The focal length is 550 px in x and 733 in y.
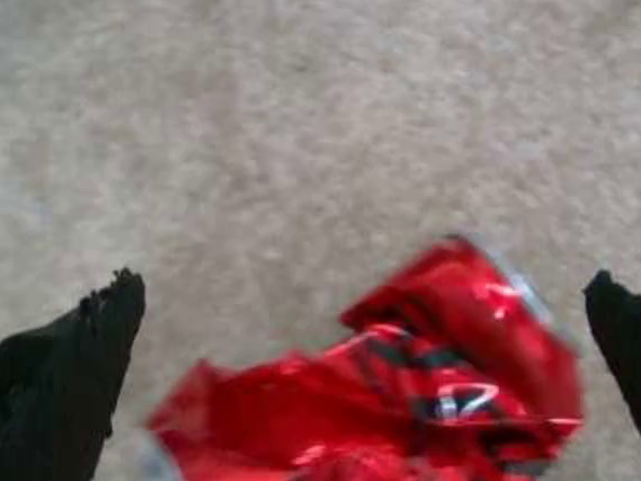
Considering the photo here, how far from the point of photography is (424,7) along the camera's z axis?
0.906 feet

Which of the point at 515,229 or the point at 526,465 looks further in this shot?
the point at 515,229

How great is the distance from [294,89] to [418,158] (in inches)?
2.45

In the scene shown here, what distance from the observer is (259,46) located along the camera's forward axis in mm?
268

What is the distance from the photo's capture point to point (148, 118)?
253 millimetres

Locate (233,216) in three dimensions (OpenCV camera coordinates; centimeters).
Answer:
(-3.6, -0.7, 23.1)

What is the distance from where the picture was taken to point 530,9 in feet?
0.894

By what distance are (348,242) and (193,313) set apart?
0.065m

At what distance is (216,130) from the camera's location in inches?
9.81

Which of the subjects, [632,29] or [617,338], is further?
[632,29]

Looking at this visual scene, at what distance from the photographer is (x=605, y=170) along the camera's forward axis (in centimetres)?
23.2

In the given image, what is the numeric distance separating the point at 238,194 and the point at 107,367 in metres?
0.133

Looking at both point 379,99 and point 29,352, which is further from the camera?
point 379,99

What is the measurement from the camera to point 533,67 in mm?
256

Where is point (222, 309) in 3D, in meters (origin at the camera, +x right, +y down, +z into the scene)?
(-0.039, 0.021, 0.214)

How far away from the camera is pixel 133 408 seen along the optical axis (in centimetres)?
20.2

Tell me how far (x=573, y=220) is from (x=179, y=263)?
0.529 ft

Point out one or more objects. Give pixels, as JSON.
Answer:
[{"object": "crushed red can", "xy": [368, 431]}]
